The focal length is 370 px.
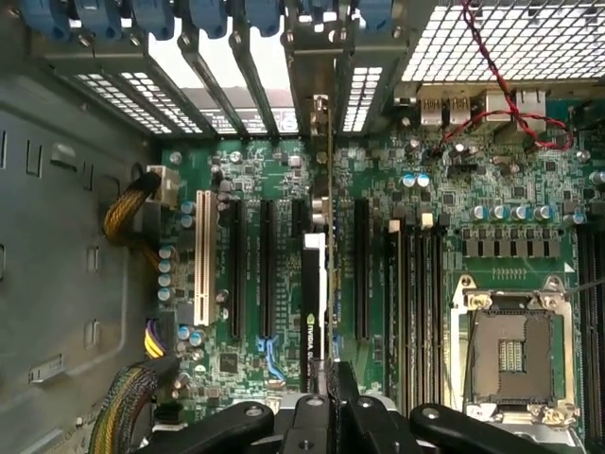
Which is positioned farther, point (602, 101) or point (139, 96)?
point (602, 101)

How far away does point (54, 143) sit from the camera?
0.163 metres

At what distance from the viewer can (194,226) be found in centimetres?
24.7

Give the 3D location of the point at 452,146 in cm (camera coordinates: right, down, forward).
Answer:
(9.9, -5.6, 24.4)

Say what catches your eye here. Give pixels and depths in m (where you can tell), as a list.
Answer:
- gpu (313, 302)
- empty CPU socket (510, 350): 0.235 m

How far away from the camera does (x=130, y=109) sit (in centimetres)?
19.8

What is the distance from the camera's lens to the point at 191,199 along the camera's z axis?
25.2cm

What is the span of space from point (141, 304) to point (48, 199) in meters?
0.101

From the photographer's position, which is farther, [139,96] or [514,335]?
[514,335]

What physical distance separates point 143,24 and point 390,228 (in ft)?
0.532

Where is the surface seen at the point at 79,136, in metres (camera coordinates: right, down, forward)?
(-0.109, -0.046, 0.181)

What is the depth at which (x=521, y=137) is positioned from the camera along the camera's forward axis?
0.230 metres

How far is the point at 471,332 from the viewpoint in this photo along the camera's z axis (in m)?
0.236

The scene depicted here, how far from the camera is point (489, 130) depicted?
0.767ft

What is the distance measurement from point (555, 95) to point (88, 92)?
26.1 centimetres

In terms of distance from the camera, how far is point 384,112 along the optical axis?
237 millimetres

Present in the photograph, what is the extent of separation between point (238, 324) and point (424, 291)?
12.3cm

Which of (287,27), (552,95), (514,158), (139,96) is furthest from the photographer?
(514,158)
